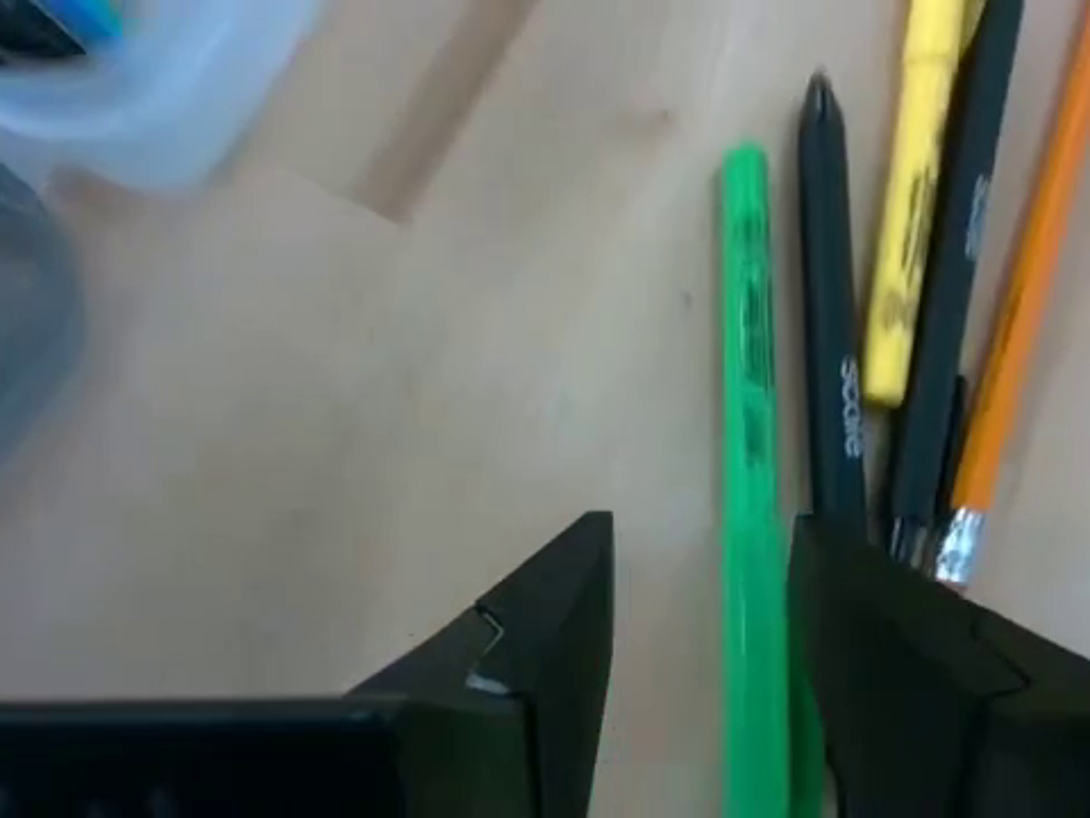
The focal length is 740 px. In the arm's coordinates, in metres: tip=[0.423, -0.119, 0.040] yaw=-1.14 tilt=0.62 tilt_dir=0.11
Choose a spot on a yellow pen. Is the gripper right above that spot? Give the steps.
Yellow pen: at (916, 207)
Where the gripper would land: (656, 556)
Error right in the image ≈ 0.052 m
Error up in the image ≈ 0.071 m
Image right, in the arm's axes = (cos(yaw), sin(yaw)) = (cos(-1.14), sin(-1.14)) = (0.418, -0.909)
Image up, in the arm's axes = (-sin(yaw), cos(yaw)) = (0.909, 0.418)
Move = error right · image right + error up · image up = 0.052 · (0.418, -0.909) + 0.071 · (0.909, 0.418) = (0.086, -0.018) m
Target = tip + move = (0.423, -0.119) + (0.086, -0.018) = (0.509, -0.137) m
Distance to move = √(0.086² + (-0.018)²) = 0.088 m
Lined up (within 0.02 m)? 0.088 ≥ 0.02, so no
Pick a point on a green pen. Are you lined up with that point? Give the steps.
Green pen: at (745, 457)
Where the gripper would land: (656, 556)
Error right in the image ≈ 0.015 m
Error up in the image ≈ 0.017 m
Image right, in the arm's axes = (cos(yaw), sin(yaw)) = (cos(-1.14), sin(-1.14)) = (0.418, -0.909)
Image up, in the arm's axes = (-sin(yaw), cos(yaw)) = (0.909, 0.418)
Move = error right · image right + error up · image up = 0.015 · (0.418, -0.909) + 0.017 · (0.909, 0.418) = (0.022, -0.007) m
Target = tip + move = (0.423, -0.119) + (0.022, -0.007) = (0.445, -0.126) m
Distance to move = √(0.022² + (-0.007)²) = 0.023 m
Lined up (within 0.02 m)? 0.023 ≥ 0.02, so no
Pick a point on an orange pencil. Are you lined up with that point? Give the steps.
Orange pencil: at (1029, 273)
Where the gripper would land: (656, 556)
Error right in the image ≈ 0.083 m
Error up in the image ≈ 0.061 m
Image right, in the arm's axes = (cos(yaw), sin(yaw)) = (cos(-1.14), sin(-1.14)) = (0.418, -0.909)
Image up, in the arm's axes = (-sin(yaw), cos(yaw)) = (0.909, 0.418)
Move = error right · image right + error up · image up = 0.083 · (0.418, -0.909) + 0.061 · (0.909, 0.418) = (0.090, -0.050) m
Target = tip + move = (0.423, -0.119) + (0.090, -0.050) = (0.513, -0.169) m
Distance to move = √(0.090² + (-0.050)²) = 0.103 m
Lined up (within 0.02 m)? 0.103 ≥ 0.02, so no
